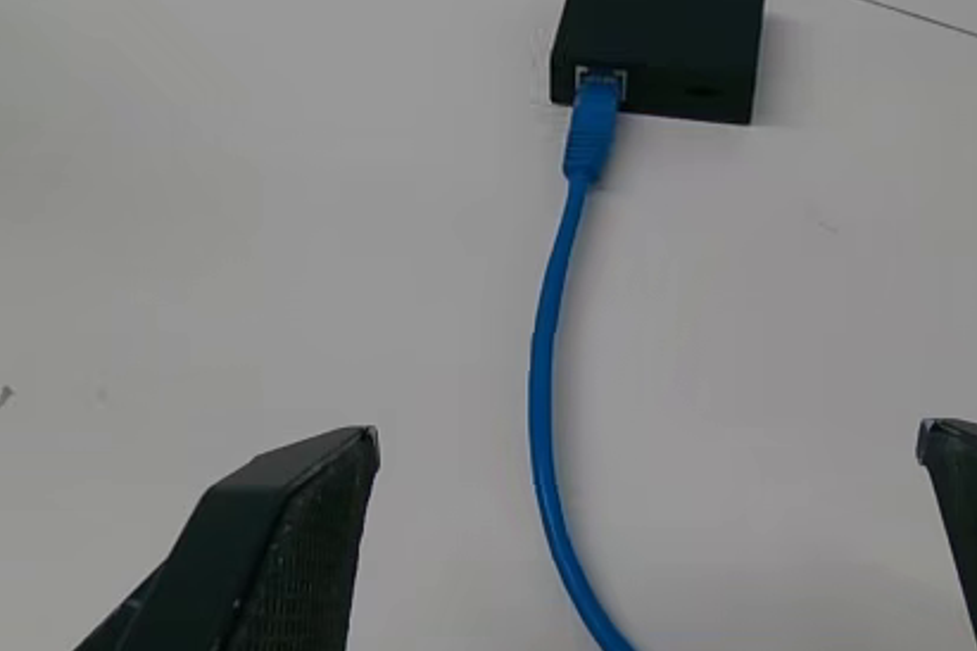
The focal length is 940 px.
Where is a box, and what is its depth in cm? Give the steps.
Pixel: (662, 36)
Endpoints: (560, 25), (758, 47)
Size in pixels = √((758 - 560)² + (47 - 25)²) = 199 px
Actual size ≈ 5.7 cm
Distance = focal length · actual size / size in pixels = 940 · 5.7 / 199 = 26.9 cm
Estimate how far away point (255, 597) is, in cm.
6.7
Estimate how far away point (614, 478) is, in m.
0.219
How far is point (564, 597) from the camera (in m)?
0.199
